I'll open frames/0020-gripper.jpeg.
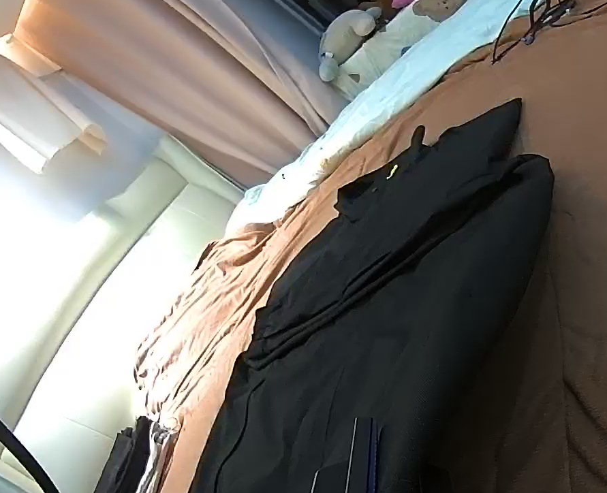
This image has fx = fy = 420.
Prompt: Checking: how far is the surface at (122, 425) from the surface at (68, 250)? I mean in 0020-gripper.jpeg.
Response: I'd say 0.69 m.

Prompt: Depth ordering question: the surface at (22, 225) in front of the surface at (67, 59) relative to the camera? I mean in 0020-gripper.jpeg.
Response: yes

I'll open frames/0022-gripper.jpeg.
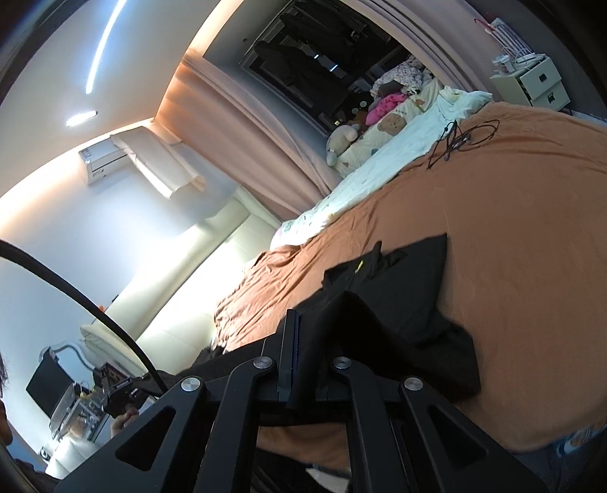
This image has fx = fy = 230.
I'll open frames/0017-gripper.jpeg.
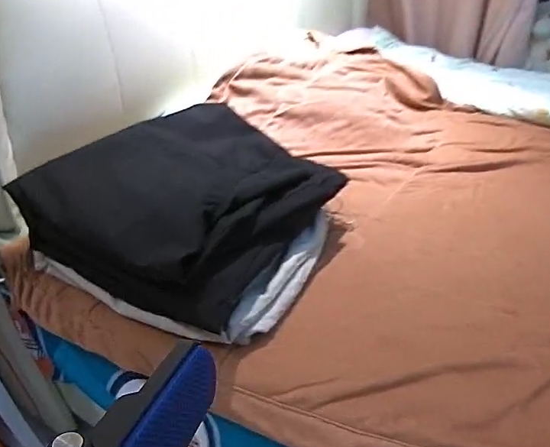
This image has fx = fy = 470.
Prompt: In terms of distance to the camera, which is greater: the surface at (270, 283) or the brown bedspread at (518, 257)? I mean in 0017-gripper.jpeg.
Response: It would be the brown bedspread at (518, 257).

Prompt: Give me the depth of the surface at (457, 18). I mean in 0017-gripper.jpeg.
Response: It's 1.61 m away.

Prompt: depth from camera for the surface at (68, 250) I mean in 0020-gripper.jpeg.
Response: About 1.42 m from the camera.

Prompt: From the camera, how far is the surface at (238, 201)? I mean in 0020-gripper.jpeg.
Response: Its depth is about 2.00 m.

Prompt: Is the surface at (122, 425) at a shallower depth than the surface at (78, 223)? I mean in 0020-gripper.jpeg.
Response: yes

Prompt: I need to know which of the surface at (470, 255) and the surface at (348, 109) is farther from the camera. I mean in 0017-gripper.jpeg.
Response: I think the surface at (348, 109).

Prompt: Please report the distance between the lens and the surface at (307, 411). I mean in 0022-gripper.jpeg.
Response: That's 0.06 m.

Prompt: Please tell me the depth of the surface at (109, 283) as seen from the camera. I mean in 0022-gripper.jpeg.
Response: Roughly 1.10 m.

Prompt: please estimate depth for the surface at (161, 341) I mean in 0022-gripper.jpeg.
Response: 0.98 m or so.

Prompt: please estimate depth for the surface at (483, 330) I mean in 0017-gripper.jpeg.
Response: Its depth is about 0.45 m.

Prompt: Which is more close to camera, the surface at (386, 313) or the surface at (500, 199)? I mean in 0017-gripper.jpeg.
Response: The surface at (386, 313), I think.

